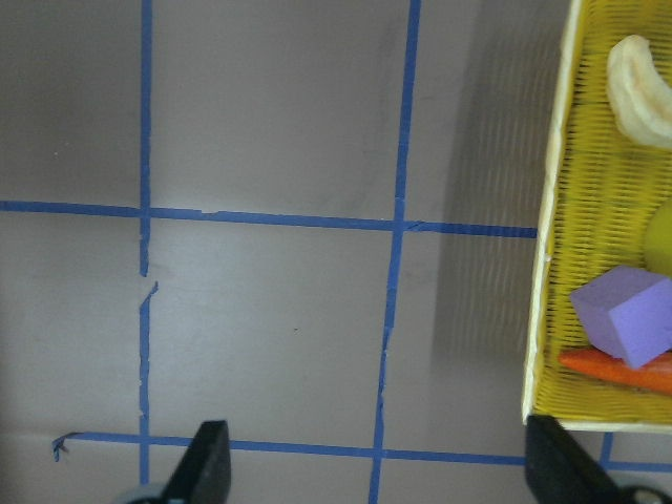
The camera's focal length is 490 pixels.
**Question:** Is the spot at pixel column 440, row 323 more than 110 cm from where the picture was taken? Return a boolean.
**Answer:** false

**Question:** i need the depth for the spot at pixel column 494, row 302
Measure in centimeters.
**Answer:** ~47.8 cm

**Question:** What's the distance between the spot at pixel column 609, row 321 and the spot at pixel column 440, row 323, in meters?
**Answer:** ~0.147 m

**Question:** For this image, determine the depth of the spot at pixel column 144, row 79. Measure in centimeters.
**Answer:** ~44.9 cm

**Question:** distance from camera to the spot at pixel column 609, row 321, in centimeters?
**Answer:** ~40.6 cm

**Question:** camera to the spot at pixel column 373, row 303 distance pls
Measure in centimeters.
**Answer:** ~48.0 cm

